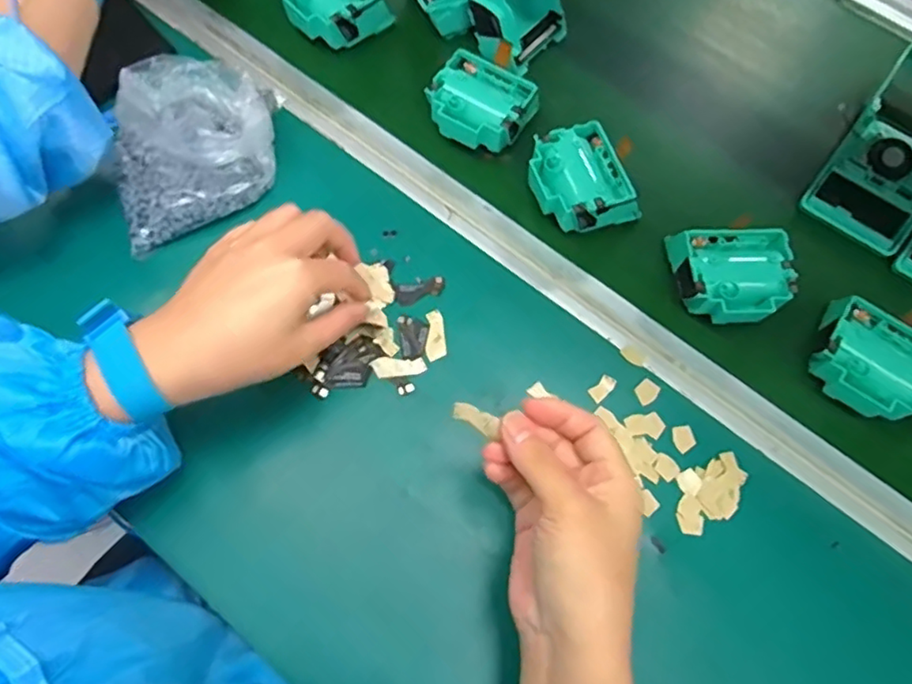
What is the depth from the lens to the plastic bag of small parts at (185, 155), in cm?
46.4
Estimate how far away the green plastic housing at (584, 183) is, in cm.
48.5
